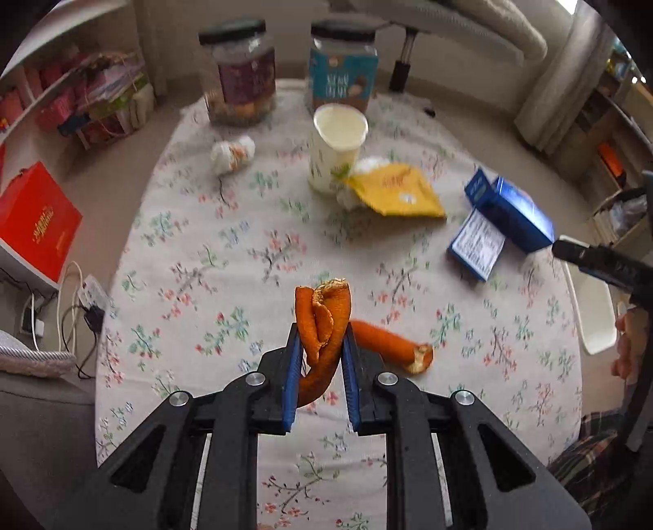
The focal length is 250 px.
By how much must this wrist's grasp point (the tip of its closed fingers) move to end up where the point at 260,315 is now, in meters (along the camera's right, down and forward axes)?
(-0.052, 0.004, 0.079)

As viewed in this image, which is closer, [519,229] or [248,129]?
[519,229]

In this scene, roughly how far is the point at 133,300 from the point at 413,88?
1.45 metres

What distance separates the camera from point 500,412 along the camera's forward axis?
17.5cm

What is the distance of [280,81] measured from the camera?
0.39 m

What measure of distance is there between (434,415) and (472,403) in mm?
13

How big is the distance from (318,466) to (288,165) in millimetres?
321

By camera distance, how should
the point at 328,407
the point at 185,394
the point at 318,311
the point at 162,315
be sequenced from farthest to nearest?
the point at 162,315, the point at 328,407, the point at 318,311, the point at 185,394

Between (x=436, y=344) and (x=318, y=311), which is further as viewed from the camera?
(x=436, y=344)

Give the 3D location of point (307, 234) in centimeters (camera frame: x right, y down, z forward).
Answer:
(-1.4, -3.6, 25.0)

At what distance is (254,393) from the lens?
0.07 meters

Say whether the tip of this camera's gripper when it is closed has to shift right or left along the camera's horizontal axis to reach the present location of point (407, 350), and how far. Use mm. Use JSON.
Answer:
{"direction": "right", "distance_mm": 70}

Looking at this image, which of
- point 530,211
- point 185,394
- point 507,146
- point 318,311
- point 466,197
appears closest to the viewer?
point 185,394

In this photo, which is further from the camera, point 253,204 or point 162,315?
point 253,204

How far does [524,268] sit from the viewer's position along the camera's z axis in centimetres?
25.7

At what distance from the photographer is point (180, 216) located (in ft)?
0.82

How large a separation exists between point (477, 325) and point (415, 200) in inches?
5.82

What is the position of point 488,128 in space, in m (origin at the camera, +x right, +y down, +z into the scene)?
(0.906, -0.772, 0.981)

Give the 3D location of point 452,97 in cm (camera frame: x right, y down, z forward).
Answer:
(72.9, -96.4, 101.4)

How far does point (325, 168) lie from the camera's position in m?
0.25

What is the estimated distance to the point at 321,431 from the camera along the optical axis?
0.17 metres

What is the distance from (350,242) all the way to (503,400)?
0.773ft

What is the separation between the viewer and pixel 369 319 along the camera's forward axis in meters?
0.21

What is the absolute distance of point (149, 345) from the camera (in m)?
0.18

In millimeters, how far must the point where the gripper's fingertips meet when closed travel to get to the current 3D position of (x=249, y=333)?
95

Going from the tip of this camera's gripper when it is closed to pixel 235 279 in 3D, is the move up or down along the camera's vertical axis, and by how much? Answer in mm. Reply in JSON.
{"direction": "up", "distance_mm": 27}

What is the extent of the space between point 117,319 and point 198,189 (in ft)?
0.58
